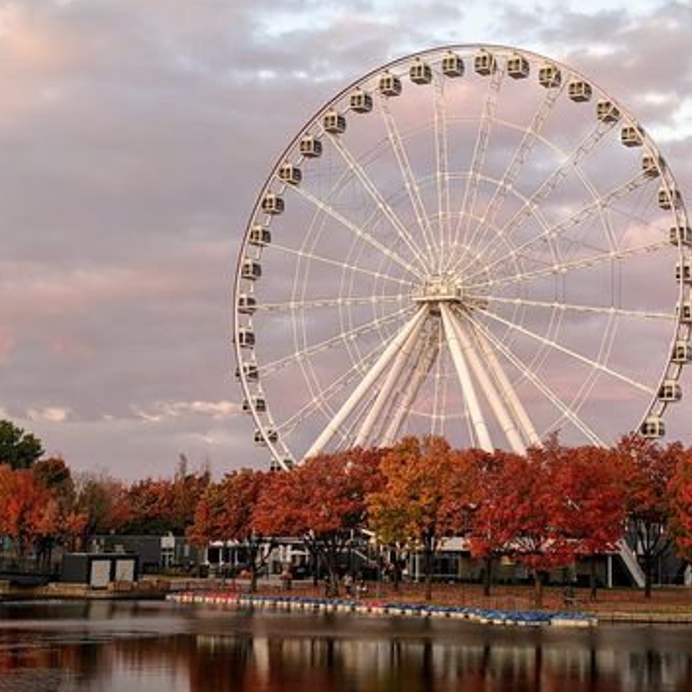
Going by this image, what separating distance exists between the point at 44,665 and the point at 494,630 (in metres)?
26.8

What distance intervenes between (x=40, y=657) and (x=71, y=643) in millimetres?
6953

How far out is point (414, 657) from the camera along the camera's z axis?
5724 centimetres

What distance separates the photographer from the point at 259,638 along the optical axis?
67885 millimetres

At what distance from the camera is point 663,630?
7329 centimetres

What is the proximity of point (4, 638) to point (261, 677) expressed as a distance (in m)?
21.6

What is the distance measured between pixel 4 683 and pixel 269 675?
903cm

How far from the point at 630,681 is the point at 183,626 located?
3407 centimetres

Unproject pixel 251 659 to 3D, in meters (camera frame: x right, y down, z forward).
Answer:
(-3.72, 12.51, 57.26)

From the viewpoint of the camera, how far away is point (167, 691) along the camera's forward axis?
154 ft

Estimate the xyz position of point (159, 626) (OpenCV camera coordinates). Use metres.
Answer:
(-9.93, 15.02, 77.19)

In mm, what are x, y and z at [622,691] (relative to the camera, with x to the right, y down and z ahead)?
(8962, 11188, 45781)

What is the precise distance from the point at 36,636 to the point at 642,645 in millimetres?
28489

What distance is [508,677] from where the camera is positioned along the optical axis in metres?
50.2

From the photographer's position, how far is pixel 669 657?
5751 cm

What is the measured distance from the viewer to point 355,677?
49.9 meters

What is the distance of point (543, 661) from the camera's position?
5611 cm

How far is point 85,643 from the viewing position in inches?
2555
